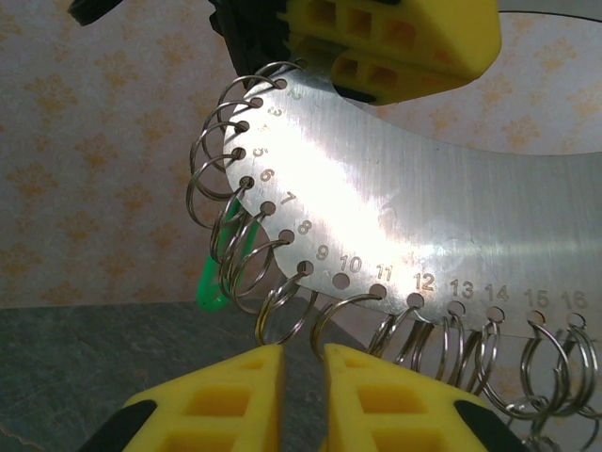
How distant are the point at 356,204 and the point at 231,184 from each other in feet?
0.113

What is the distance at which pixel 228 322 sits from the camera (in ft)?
2.118

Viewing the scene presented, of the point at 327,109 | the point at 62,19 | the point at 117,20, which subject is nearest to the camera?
the point at 327,109

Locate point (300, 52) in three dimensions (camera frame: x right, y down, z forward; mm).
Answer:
(-1, -56, 121)

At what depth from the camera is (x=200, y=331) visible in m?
0.588

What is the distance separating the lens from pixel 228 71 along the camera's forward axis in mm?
638

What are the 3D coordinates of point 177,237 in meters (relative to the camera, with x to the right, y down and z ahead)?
(-0.241, 0.028, 0.693)

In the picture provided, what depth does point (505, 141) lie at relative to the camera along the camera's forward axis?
24.05 inches

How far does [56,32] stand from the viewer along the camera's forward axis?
47.5 cm

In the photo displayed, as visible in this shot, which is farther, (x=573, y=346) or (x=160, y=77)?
(x=160, y=77)

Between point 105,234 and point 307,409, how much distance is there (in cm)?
42.2

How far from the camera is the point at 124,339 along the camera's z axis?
1.660 ft

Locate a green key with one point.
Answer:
(212, 282)

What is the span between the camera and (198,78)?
0.612 metres

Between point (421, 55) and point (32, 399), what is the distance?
0.465m

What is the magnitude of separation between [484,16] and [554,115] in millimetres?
580

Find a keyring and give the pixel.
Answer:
(345, 302)

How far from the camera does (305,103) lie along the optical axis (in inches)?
4.29

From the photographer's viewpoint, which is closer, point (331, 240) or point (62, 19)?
point (331, 240)
